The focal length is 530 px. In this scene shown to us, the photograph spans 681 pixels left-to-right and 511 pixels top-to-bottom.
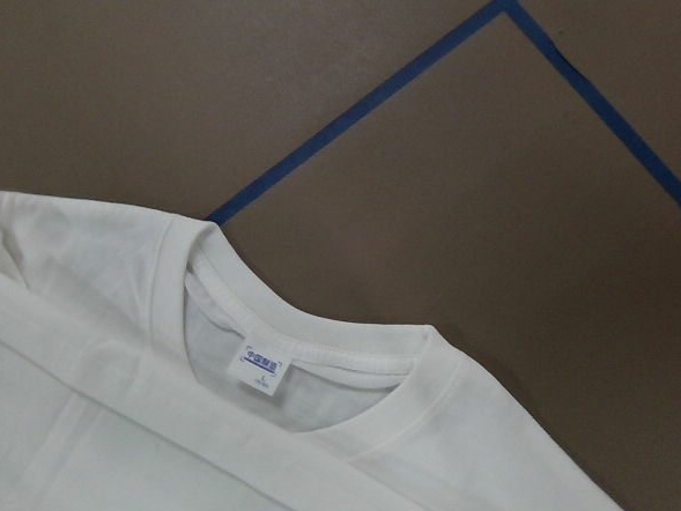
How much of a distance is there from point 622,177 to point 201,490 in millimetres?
299

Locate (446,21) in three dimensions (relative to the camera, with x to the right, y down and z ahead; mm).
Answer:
(66, -145, 329)

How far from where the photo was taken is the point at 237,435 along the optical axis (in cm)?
30.3

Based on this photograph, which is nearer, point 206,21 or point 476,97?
point 476,97

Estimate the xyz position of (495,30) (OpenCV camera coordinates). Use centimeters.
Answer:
(9.4, -13.7, 32.4)

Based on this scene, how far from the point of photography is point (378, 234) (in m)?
0.315

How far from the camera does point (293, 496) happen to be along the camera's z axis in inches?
11.53

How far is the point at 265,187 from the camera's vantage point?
0.327 meters

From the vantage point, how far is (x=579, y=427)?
28.8 cm

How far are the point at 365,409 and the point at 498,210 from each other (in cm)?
13.7

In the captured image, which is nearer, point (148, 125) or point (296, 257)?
point (296, 257)

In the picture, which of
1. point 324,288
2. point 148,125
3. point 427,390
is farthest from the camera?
point 148,125

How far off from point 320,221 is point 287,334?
2.74 inches

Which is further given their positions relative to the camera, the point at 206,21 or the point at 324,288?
the point at 206,21

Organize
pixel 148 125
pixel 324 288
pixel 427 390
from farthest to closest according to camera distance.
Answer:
pixel 148 125 > pixel 324 288 > pixel 427 390

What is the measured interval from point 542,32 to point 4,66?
353 millimetres

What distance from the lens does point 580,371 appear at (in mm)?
292

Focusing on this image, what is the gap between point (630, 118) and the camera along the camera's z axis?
1.007 feet

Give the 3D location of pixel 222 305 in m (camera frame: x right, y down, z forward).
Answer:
(-0.068, 0.029, 0.311)

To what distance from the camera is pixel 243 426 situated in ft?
0.997

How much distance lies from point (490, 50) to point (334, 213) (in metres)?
0.137

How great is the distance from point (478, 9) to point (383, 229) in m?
0.149

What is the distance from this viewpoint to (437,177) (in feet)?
1.037
